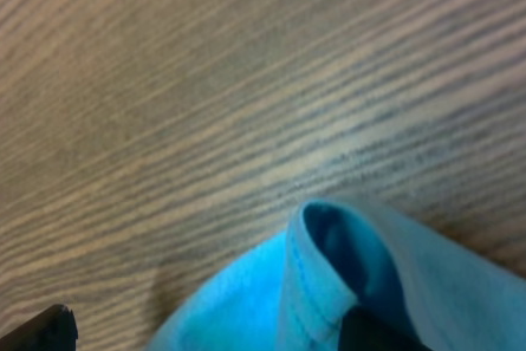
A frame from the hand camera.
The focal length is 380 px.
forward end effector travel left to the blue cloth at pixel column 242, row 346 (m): 0.011
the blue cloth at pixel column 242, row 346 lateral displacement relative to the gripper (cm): right: 1.1
